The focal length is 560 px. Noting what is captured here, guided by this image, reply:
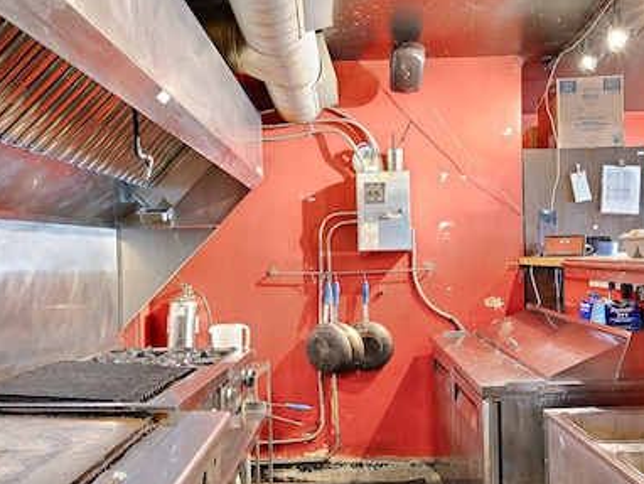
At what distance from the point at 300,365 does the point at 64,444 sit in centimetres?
220

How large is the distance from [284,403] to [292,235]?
1.07 m

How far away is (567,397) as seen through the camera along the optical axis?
7.19 ft

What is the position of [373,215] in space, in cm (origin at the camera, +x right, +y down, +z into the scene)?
(31, -16, 333)

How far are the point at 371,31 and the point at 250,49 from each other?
867 millimetres

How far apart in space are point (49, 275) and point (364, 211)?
1.73 m

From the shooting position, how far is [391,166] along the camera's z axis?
3435mm

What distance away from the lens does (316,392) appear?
3.53m

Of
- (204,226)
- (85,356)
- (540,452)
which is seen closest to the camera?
(540,452)

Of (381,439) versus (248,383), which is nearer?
(248,383)

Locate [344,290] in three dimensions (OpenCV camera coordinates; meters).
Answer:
(0.15, 0.31, 3.53)

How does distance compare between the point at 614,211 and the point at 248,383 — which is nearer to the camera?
the point at 248,383

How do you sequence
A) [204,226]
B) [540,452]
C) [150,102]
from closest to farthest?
[150,102] → [540,452] → [204,226]

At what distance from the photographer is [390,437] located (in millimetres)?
3512

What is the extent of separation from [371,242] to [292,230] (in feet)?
1.78

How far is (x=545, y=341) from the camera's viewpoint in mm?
2733

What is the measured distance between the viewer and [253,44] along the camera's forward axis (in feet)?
7.37

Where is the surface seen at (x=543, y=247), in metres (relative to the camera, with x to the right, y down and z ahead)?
(1.40, 0.03, 3.44)

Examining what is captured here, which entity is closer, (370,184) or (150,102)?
(150,102)

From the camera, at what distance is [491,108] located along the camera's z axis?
3526 mm

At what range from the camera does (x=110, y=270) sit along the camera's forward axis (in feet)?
9.73

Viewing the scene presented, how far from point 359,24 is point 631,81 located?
2.10m

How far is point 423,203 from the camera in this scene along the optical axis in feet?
11.6
